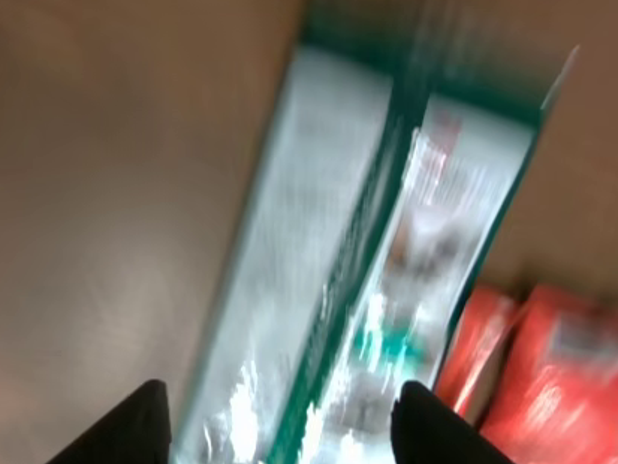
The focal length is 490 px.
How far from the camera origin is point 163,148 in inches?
9.60

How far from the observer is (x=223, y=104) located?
243 mm

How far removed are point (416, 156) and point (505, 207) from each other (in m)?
0.060

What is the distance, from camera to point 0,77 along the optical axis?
0.746ft

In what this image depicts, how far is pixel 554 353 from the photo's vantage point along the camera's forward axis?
0.846ft

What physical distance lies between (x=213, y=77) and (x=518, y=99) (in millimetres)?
155

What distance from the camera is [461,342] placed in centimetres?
27.9

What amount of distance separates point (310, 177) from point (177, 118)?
0.073 meters

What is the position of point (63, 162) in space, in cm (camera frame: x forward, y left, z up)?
(23.9, 12.5, 3.5)

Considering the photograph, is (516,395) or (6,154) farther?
(516,395)

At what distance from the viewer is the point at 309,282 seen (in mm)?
255

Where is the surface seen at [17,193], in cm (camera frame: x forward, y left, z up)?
(24.0, 15.0, 2.0)

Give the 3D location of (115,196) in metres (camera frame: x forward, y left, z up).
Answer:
(0.246, 0.100, 0.018)

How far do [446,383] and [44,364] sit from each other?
22.9cm

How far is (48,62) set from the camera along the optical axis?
22.9cm

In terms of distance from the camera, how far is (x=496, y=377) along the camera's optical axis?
11.51 inches

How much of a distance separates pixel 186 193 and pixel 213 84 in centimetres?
5.7

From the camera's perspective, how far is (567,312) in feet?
0.854

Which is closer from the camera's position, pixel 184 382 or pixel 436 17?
pixel 436 17

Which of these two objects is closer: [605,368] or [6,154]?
[6,154]

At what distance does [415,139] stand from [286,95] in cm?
6.8
